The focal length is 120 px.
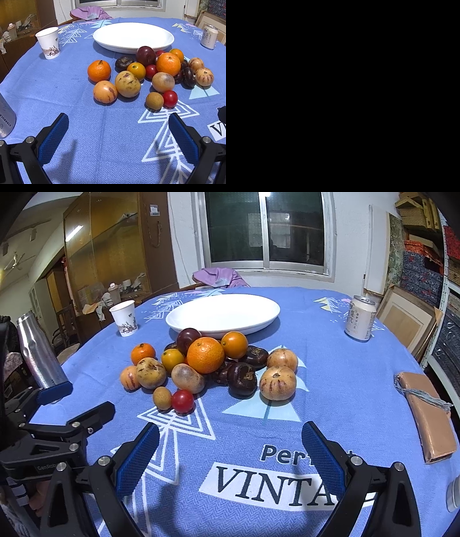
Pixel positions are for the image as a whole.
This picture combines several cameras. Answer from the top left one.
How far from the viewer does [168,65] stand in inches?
7.47

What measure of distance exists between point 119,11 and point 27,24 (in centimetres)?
117.2

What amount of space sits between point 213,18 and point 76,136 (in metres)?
1.669

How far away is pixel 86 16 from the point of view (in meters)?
1.008

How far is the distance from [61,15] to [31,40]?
0.604 meters

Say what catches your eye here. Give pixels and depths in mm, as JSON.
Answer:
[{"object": "dark plum", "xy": [145, 52], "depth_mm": 216}, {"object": "empty white plate", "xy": [133, 37], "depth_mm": 383}, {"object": "red tomato", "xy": [170, 98], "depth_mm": 176}, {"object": "drink can", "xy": [208, 36], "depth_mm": 313}, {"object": "paper cup", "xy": [49, 42], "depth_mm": 288}, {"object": "small mandarin", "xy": [99, 70], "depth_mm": 219}]

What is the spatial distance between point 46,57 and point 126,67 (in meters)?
0.252

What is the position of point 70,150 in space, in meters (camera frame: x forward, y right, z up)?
(0.146, -0.059, -0.081)

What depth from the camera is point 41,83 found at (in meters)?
0.246

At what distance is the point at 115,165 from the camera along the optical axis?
0.131 meters

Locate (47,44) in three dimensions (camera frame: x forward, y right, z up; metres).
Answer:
(0.290, -0.189, 0.128)

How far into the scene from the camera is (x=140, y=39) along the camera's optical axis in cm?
36.8

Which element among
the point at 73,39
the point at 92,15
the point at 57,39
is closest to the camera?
the point at 57,39

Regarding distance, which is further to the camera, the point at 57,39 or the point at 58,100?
the point at 57,39

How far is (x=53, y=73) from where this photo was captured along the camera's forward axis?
0.888ft

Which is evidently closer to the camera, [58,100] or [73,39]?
[58,100]

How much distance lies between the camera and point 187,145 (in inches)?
2.67

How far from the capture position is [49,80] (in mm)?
253
